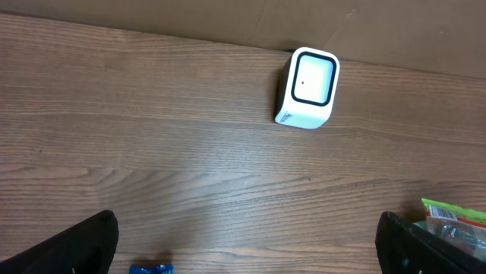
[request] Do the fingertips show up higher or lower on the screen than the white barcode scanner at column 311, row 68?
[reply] lower
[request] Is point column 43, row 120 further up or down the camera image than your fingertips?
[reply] up
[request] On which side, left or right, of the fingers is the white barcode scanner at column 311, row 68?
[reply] right
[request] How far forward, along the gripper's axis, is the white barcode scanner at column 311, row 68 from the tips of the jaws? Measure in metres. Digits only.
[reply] 0.35
